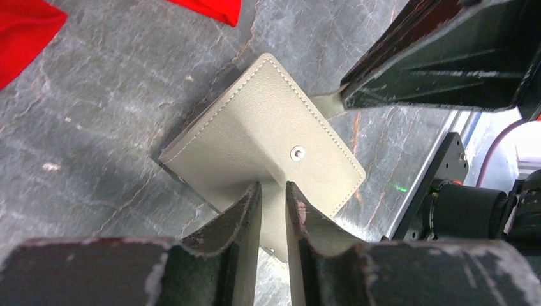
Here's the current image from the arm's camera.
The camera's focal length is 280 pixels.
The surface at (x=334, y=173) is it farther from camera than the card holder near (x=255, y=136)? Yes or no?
Yes.
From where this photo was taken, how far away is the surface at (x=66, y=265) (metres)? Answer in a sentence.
From where the picture was taken, the surface at (x=66, y=265) is about 0.032m away.
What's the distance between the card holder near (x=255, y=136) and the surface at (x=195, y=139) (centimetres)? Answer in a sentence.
The 3D distance between the card holder near (x=255, y=136) and the surface at (x=195, y=139) comes to 3.0cm.
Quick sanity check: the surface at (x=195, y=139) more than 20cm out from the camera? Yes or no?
No.
